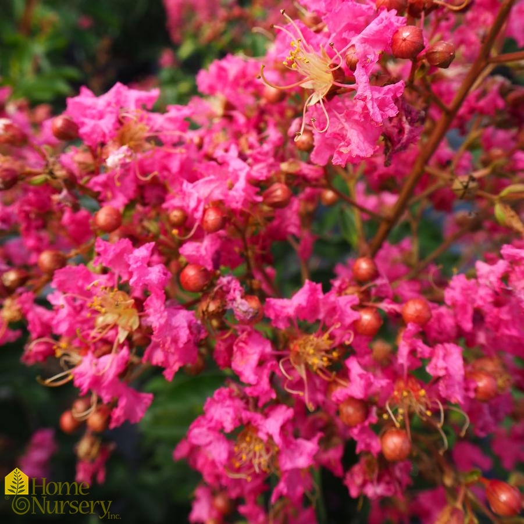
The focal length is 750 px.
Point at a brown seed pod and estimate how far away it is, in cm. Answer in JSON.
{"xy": [503, 498], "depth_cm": 16.9}
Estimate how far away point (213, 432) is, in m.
0.17
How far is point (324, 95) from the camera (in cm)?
14.9
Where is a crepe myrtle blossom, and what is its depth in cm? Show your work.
Location: (313, 344)
Edge pixels: (307, 406), (319, 285)
Apparent size = sqrt((319 - 307)^2 + (406 - 285)^2) = 122 px
Actual size: about 2.7 cm
Depth = focal length * actual size / apparent size = 750 * 2.7 / 122 = 16.6 cm
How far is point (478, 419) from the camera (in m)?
0.17
